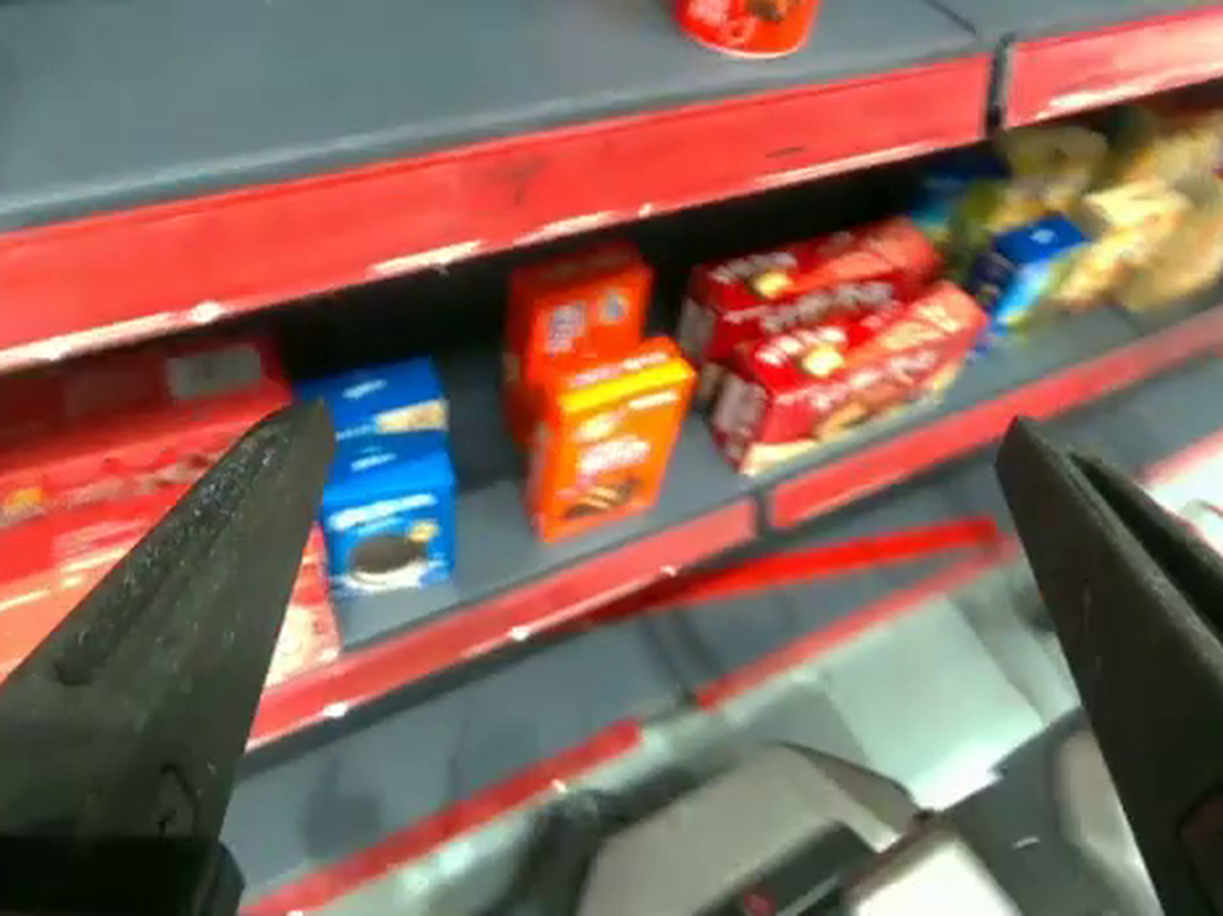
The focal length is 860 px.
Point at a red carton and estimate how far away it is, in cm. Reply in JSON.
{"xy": [827, 377], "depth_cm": 71.2}
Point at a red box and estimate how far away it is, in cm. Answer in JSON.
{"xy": [46, 443], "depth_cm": 54.6}
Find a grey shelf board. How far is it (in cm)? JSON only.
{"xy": [119, 103], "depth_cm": 31.3}
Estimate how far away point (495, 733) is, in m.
1.034
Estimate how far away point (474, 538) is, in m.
0.727
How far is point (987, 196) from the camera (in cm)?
86.4
